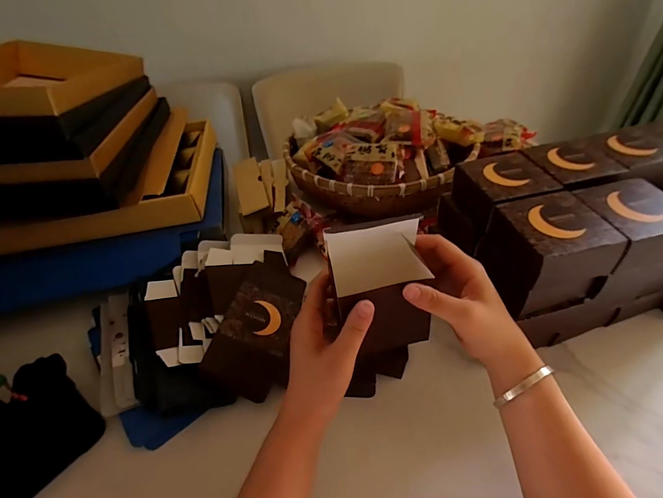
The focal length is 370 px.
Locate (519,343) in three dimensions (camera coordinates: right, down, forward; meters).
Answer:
(0.161, 0.081, 0.318)

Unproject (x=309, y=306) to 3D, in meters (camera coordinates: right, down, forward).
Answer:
(-0.020, 0.053, 0.339)

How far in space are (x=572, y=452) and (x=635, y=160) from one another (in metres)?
0.33

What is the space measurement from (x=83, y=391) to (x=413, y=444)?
458 millimetres

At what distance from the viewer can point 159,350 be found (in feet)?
1.42

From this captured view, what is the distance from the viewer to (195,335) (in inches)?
18.01

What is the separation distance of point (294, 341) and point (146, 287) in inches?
10.65

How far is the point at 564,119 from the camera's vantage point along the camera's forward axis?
1581mm

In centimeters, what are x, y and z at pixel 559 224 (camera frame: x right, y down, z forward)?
(22.0, -2.3, 35.7)

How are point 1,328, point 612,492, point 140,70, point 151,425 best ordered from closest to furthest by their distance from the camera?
1. point 612,492
2. point 151,425
3. point 1,328
4. point 140,70

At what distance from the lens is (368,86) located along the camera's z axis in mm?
1068

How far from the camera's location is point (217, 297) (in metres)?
0.48

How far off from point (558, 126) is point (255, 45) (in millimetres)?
1379

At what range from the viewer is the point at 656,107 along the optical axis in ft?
3.62

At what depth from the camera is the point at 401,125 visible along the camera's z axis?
0.62 m

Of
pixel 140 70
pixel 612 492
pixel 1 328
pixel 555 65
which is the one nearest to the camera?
pixel 612 492

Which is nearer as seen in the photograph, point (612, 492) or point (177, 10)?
point (612, 492)

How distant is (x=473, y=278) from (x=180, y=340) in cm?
34.4

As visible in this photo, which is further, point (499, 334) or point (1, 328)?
point (1, 328)

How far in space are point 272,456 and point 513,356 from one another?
8.67 inches

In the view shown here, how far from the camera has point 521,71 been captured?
1.54 meters

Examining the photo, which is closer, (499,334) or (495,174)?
(499,334)

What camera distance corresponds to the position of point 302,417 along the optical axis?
0.32m
